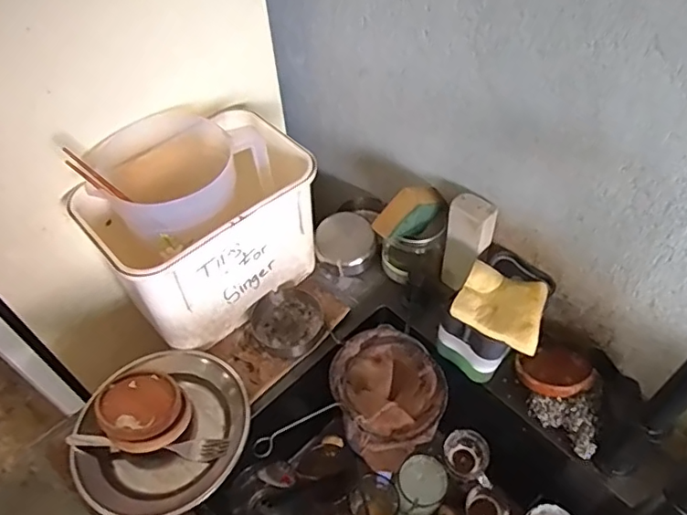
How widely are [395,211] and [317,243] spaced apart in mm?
165

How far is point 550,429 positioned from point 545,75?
1.417 ft

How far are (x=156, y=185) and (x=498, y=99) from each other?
0.451 meters

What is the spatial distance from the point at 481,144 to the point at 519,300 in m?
0.196

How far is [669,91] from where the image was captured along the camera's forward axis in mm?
468

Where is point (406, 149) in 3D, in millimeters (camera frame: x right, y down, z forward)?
(91, -157, 800)

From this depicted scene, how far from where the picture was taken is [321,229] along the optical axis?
33.80 inches

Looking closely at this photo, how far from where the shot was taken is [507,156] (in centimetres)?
65.1

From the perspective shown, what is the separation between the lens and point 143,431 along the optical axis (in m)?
0.659

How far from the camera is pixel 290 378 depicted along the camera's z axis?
0.754 metres

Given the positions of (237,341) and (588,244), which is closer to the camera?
(588,244)

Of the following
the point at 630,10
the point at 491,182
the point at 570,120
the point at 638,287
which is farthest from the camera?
the point at 491,182

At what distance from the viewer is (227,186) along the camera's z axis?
66.6 centimetres

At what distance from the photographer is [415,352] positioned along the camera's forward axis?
2.478 ft

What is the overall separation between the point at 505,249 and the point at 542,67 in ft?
0.880

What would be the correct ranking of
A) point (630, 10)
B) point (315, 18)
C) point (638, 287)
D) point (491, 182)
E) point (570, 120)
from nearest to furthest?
point (630, 10)
point (570, 120)
point (638, 287)
point (491, 182)
point (315, 18)

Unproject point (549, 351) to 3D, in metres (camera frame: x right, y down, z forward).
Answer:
(0.281, 0.128, 0.752)

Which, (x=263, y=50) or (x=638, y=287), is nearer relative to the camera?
(x=638, y=287)

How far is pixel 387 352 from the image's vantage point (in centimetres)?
77.6

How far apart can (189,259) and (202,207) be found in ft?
0.215

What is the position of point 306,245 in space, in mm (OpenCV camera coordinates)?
(-53, -18, 790)

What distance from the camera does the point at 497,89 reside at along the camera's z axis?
1.979 ft

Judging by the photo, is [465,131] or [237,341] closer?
[465,131]
